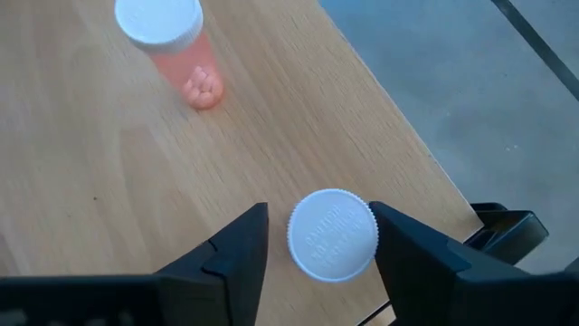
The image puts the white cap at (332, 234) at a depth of 9 centimetres.
